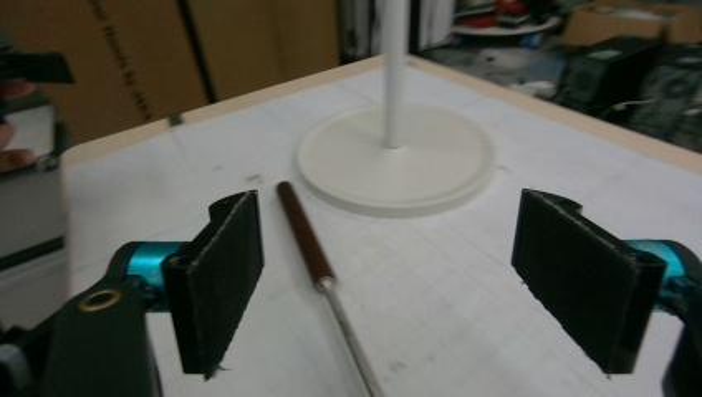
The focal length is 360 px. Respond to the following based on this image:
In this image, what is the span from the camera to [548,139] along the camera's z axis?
400 mm

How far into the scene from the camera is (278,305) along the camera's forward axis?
251mm

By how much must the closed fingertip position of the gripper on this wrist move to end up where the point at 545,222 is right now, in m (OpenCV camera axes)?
(0.041, 0.000, -0.020)

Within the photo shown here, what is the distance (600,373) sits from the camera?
0.662 ft

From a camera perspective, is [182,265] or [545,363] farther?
[545,363]

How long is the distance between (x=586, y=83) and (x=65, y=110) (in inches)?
87.38

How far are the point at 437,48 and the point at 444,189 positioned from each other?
8.965ft

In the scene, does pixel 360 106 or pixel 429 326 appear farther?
pixel 360 106

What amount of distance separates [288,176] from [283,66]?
1.802 metres

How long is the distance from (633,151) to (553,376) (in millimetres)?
293

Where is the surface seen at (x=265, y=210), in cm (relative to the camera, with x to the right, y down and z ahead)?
(-7.9, 1.2, 33.2)

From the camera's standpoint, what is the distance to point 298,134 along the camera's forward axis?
0.441 m

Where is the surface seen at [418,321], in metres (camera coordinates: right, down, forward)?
(0.044, 0.081, 0.234)

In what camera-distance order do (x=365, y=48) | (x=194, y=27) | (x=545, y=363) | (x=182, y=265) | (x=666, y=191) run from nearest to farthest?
(x=182, y=265) → (x=545, y=363) → (x=666, y=191) → (x=194, y=27) → (x=365, y=48)

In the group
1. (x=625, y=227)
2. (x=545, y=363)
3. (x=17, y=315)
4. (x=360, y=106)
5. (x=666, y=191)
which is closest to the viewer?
(x=545, y=363)

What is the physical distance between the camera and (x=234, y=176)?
1.251 ft

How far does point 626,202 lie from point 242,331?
331mm

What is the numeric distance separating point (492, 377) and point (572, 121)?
37.1 cm

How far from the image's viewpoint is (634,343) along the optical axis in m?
0.068

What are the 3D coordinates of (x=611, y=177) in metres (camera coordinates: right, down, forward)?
(0.247, -0.019, 0.339)

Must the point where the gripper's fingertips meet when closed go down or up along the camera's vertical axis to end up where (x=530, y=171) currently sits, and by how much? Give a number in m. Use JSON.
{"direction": "up", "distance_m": 0.033}

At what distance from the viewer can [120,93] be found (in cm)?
164.9

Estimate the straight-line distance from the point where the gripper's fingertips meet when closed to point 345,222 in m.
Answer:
0.202

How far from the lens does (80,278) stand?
280 millimetres

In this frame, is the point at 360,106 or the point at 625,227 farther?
the point at 360,106

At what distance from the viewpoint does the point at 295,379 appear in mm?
209

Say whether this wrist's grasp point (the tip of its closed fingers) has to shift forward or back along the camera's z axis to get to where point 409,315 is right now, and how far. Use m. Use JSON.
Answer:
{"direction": "forward", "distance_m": 0.126}
